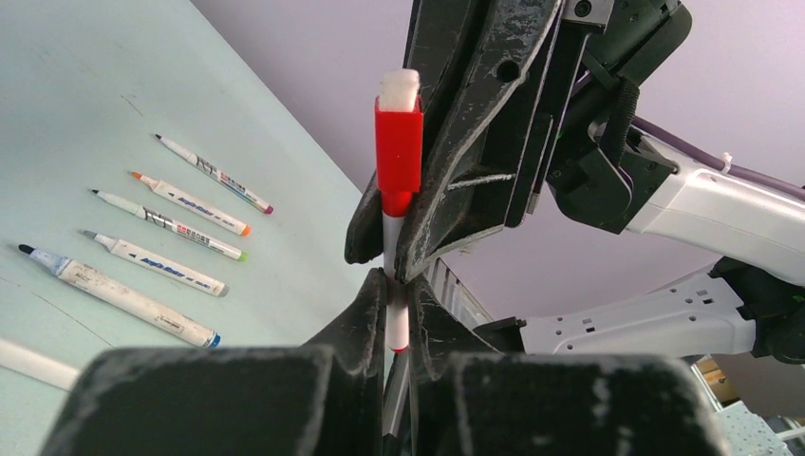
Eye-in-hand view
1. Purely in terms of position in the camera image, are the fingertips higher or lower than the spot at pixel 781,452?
Higher
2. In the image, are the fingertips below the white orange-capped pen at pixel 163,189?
Yes
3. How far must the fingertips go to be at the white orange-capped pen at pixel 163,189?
Approximately 30.3 centimeters
